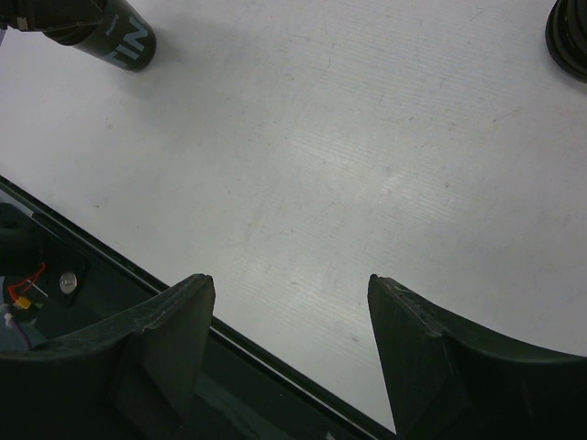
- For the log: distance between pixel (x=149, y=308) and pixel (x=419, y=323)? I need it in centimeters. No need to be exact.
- About 7 cm apart.
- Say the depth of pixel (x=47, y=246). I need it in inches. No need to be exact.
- 19 in, roughly.
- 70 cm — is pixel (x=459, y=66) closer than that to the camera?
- Yes.
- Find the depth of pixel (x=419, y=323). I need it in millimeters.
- Approximately 88 mm.
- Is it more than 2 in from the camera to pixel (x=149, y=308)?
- Yes.
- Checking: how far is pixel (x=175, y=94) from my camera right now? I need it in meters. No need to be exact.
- The camera is 0.44 m from pixel (x=175, y=94).
